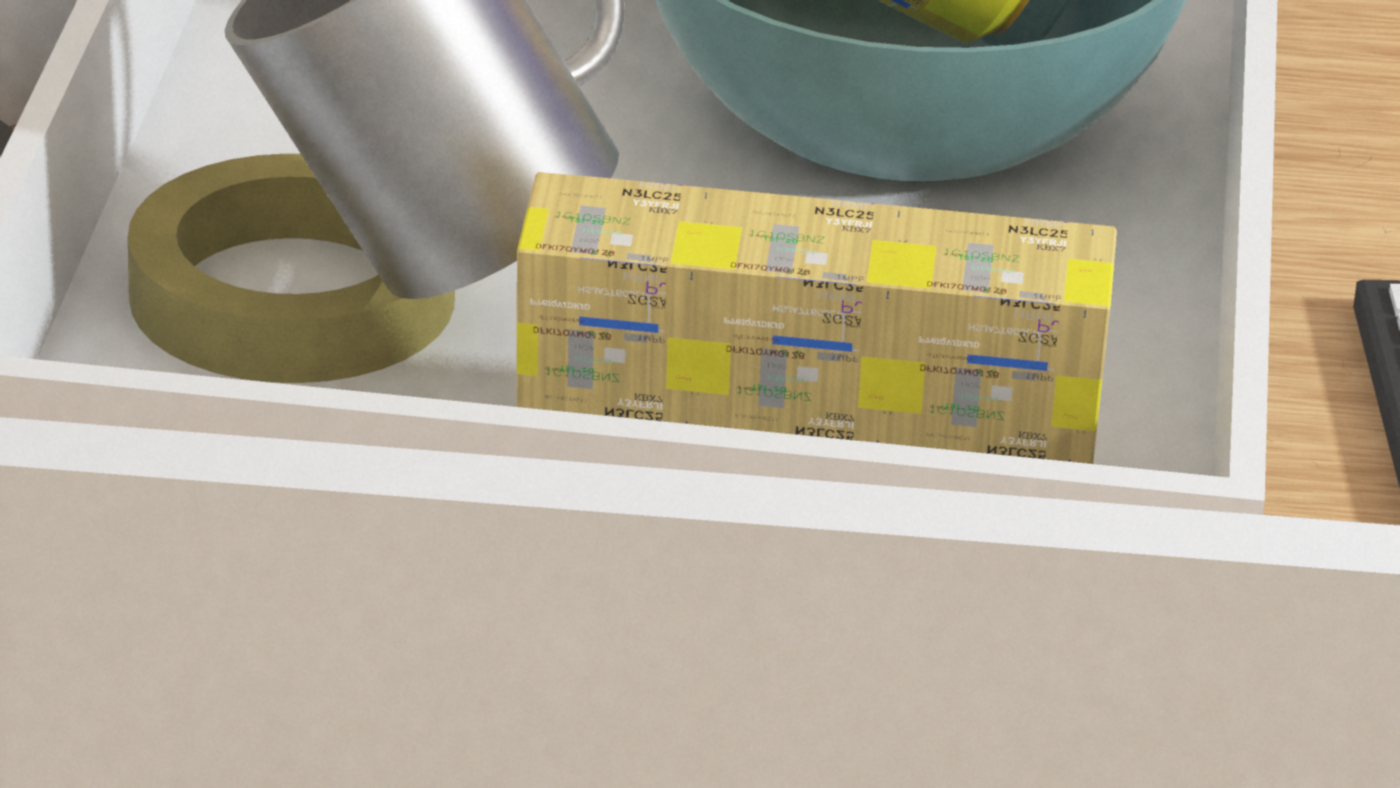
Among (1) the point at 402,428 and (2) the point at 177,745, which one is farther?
(1) the point at 402,428

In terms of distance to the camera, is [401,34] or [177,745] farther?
[401,34]

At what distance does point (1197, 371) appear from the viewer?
1571mm

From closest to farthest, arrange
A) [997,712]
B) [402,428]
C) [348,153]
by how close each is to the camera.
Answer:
[997,712] → [402,428] → [348,153]

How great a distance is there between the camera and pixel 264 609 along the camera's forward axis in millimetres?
1114

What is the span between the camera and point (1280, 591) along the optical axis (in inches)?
42.95

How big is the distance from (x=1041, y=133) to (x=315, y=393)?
33.1 centimetres

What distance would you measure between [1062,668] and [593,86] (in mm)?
647

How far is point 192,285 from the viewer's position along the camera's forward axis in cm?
154.3

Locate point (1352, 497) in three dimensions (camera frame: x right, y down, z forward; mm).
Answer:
(207, 33, 1517)

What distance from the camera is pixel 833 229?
145.1cm

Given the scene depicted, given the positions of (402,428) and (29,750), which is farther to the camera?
(402,428)

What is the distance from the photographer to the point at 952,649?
43.55 inches

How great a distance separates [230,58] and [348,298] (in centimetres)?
21.1

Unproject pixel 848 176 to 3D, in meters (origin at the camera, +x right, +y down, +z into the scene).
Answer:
(0.052, -0.076, 1.670)

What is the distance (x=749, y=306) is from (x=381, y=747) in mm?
340

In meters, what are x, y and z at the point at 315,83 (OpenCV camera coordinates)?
(-0.119, -0.096, 1.480)

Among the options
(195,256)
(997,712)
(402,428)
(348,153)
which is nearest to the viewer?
(997,712)

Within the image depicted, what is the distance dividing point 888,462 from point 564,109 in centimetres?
19.2

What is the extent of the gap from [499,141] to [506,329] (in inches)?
4.00

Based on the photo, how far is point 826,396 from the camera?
1461mm

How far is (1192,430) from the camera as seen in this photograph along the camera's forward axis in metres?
1.54

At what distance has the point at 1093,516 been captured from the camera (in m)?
1.10
